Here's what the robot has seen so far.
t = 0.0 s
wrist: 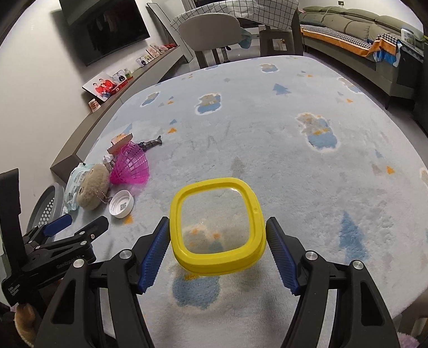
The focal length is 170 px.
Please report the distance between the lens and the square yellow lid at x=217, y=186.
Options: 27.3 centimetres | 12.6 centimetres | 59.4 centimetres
12.6 centimetres
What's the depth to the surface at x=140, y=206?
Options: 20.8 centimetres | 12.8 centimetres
20.8 centimetres
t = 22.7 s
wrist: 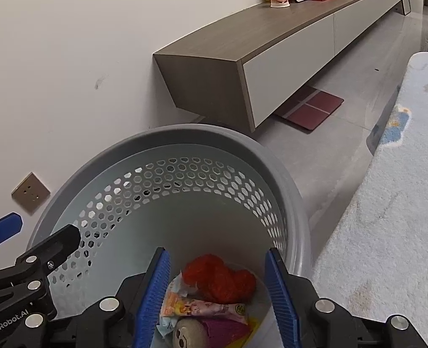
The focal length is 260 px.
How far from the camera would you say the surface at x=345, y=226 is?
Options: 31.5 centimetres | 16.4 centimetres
16.4 centimetres
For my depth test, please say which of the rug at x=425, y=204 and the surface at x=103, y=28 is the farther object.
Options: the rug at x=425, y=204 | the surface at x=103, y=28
the surface at x=103, y=28
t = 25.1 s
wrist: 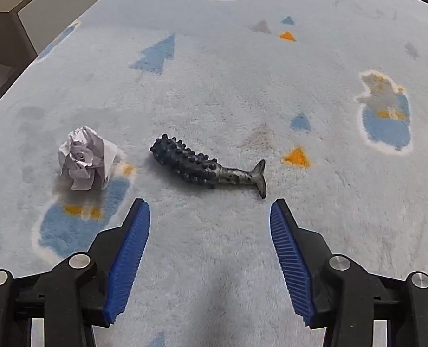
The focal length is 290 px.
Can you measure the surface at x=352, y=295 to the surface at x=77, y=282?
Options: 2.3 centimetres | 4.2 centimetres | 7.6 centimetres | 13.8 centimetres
7.6 centimetres
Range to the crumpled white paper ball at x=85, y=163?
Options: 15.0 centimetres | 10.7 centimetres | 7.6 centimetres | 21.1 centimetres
15.0 centimetres
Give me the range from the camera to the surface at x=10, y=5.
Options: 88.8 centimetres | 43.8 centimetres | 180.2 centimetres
43.8 centimetres
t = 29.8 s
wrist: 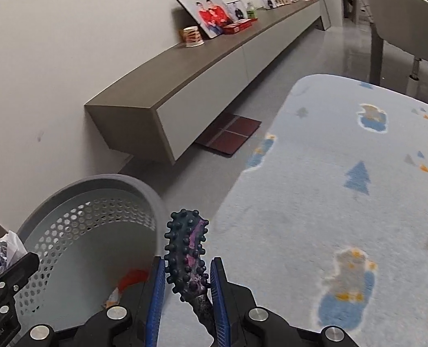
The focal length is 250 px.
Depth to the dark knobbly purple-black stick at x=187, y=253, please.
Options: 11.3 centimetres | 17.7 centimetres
11.3 centimetres
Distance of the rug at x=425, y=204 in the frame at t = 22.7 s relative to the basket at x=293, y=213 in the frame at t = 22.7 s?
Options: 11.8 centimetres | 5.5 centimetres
11.8 centimetres
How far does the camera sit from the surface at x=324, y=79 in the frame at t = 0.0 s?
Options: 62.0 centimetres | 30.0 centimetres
30.0 centimetres
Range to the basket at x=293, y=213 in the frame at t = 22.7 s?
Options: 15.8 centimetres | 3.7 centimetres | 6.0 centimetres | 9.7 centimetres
15.8 centimetres
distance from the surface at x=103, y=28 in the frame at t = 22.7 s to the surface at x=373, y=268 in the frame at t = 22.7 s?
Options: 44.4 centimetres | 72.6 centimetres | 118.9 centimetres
72.6 centimetres
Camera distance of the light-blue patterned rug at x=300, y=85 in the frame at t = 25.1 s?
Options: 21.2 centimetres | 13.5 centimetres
21.2 centimetres
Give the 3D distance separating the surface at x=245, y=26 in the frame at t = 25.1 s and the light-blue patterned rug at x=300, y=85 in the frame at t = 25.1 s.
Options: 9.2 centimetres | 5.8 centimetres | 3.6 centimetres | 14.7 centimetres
9.2 centimetres
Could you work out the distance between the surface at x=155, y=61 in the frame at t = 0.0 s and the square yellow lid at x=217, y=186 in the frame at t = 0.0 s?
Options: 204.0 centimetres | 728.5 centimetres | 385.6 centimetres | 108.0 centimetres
204.0 centimetres
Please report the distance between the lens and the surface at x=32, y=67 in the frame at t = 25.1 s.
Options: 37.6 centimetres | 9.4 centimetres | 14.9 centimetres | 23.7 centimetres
23.7 centimetres
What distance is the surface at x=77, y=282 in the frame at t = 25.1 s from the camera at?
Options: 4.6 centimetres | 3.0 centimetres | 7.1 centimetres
7.1 centimetres
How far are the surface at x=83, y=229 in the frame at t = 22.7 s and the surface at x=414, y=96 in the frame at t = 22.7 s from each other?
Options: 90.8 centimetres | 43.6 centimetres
43.6 centimetres
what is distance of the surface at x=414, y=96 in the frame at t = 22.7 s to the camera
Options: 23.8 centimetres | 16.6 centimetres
23.8 centimetres
